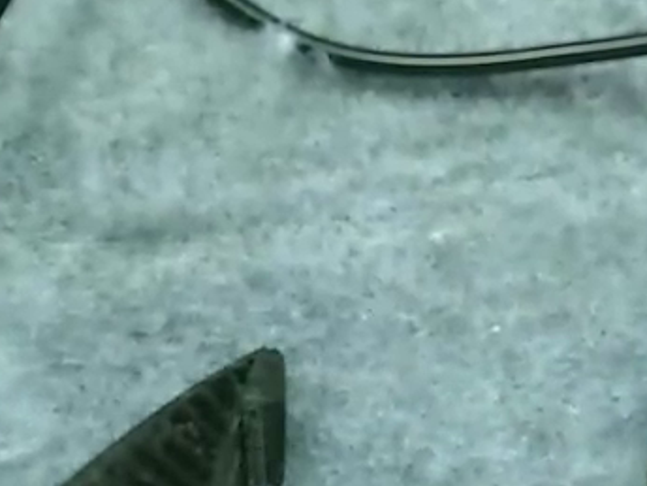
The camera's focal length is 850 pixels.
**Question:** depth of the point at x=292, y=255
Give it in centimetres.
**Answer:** 12.2 centimetres

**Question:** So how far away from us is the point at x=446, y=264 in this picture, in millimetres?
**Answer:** 121 millimetres

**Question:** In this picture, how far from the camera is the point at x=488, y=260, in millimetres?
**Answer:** 120 millimetres

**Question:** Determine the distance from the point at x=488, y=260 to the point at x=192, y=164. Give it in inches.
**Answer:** 1.8 inches

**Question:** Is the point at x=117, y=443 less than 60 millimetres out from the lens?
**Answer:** Nope

